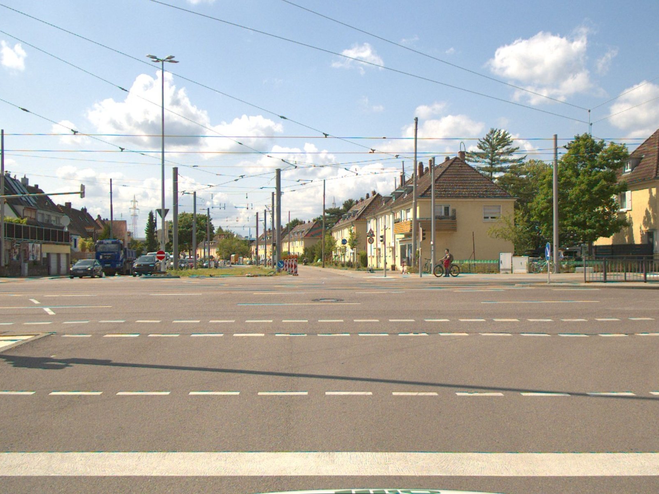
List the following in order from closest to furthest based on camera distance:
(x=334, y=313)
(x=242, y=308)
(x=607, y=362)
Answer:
(x=607, y=362)
(x=334, y=313)
(x=242, y=308)

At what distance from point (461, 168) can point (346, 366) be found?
55.2 metres

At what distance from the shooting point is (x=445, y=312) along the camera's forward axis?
1432cm

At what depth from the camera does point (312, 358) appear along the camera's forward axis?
29.3 feet

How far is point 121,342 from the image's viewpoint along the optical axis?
34.3 ft

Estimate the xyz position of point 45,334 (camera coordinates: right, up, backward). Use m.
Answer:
(-4.73, -1.38, -11.27)

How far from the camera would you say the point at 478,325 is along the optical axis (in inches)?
481

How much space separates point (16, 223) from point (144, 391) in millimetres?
71314

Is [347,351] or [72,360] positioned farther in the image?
[347,351]

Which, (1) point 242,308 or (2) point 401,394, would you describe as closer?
(2) point 401,394

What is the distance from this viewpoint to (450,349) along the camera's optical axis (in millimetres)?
9826

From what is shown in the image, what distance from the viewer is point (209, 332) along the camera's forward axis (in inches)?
454

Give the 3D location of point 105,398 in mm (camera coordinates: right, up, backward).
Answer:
(-2234, -1442, -6732)

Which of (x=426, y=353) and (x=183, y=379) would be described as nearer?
(x=183, y=379)

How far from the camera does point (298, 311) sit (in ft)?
47.3

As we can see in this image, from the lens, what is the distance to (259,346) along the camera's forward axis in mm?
10029

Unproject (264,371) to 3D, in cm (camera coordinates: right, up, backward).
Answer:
(-80, -145, -820)

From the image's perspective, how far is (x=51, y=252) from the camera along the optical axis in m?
66.4

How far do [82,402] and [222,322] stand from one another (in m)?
6.27

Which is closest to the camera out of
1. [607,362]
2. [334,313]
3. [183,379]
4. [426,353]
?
[183,379]

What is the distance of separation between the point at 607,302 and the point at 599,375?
877 cm

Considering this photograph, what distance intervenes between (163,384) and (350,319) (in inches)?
245

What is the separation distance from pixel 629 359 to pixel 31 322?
10780 mm
